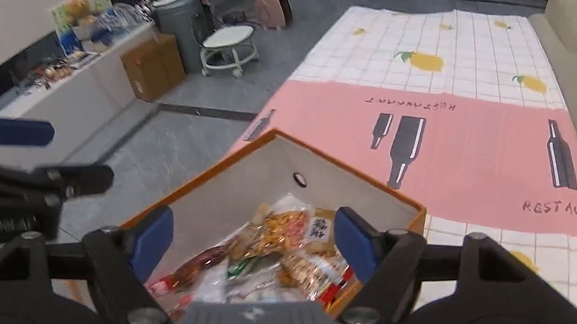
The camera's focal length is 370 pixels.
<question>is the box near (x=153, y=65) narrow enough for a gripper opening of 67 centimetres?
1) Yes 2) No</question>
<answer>1</answer>
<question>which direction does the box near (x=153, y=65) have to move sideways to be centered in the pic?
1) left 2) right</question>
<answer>2</answer>
